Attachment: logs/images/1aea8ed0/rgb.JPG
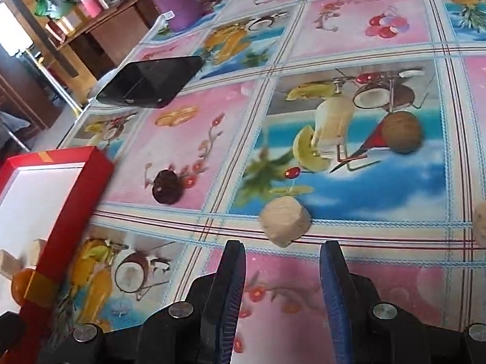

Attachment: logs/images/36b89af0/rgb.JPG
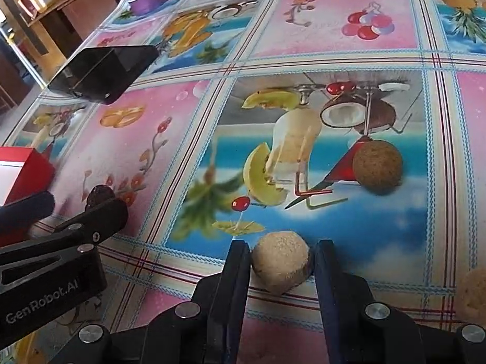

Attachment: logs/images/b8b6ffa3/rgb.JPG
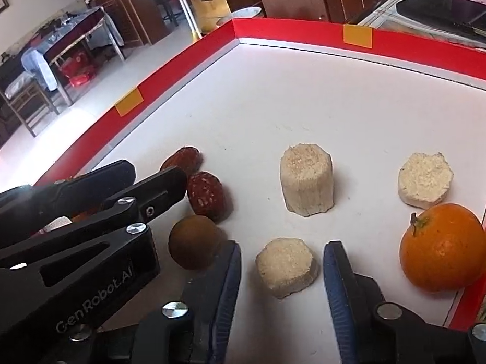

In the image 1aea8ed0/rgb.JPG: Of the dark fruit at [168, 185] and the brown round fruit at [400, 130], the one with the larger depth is the dark fruit.
